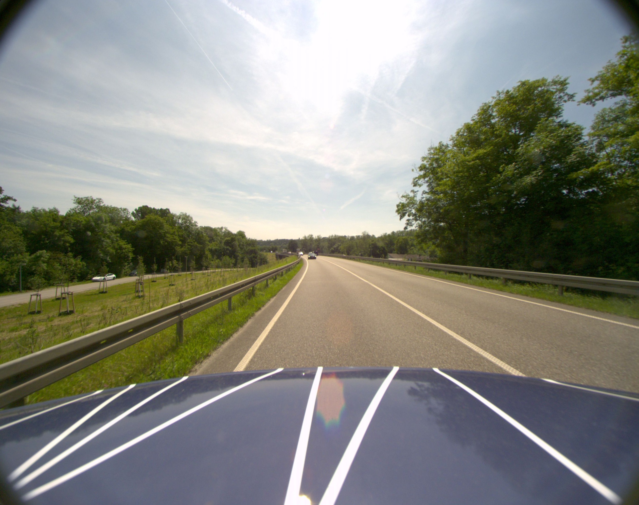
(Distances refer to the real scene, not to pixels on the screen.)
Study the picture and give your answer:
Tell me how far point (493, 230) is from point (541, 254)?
10.7ft

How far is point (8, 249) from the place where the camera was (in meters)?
33.1

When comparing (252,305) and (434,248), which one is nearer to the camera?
(252,305)

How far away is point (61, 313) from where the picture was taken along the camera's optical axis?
62.7ft

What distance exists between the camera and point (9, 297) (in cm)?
2852

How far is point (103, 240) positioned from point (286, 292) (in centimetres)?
5693

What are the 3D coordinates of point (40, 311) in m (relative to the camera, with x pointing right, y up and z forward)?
(-26.75, -5.37, 21.37)

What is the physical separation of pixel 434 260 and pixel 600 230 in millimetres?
14609

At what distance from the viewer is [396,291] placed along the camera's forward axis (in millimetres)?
9037

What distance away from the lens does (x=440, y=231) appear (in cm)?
2235

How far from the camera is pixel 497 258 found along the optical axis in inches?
482

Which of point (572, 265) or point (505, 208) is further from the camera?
point (505, 208)

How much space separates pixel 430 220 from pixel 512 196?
8.95 meters

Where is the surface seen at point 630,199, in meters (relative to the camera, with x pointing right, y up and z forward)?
(11.62, 2.07, 8.41)

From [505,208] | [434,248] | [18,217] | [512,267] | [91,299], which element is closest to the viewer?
[512,267]

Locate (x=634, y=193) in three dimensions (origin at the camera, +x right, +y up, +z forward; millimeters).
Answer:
(11582, 2261, 8287)

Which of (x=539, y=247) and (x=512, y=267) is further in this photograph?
(x=512, y=267)

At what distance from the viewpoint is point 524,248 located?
35.6 feet

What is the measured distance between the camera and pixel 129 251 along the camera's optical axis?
53.3m

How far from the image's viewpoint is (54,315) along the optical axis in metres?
18.4

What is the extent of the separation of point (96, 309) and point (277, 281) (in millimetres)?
19890

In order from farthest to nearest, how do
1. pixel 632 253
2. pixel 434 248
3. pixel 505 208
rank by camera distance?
pixel 434 248, pixel 505 208, pixel 632 253

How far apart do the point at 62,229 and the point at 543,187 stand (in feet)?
211
